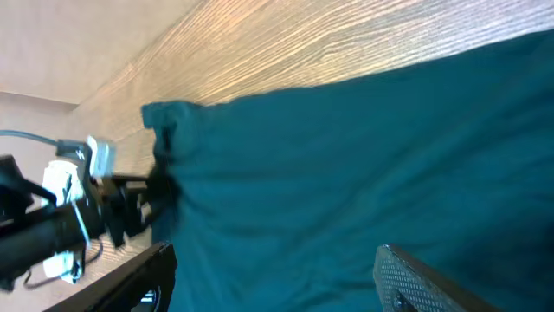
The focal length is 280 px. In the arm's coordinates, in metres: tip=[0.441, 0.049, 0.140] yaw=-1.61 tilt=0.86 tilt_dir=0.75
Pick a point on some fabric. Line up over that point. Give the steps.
Fabric: pixel (399, 157)
Where the gripper would land: (401, 223)
Error right in the picture ~ 0.001 m
Error up in the picture ~ 0.050 m
Picture right, in the arm's axes = (cos(yaw), sin(yaw)) = (cos(-1.61), sin(-1.61)) = (-0.039, -0.999)
Picture up, in the arm's axes = (-sin(yaw), cos(yaw)) = (0.999, -0.039)
Move = error right * picture right + error up * picture up = 0.001 * (-0.039, -0.999) + 0.050 * (0.999, -0.039) = (0.050, -0.003) m
Target = tip + move = (0.441, 0.049) + (0.050, -0.003) = (0.491, 0.046) m
Length of the move = sqrt(0.050**2 + (-0.003)**2) = 0.050 m
Already lined up (within 0.02 m)? 0.050 >= 0.02, so no
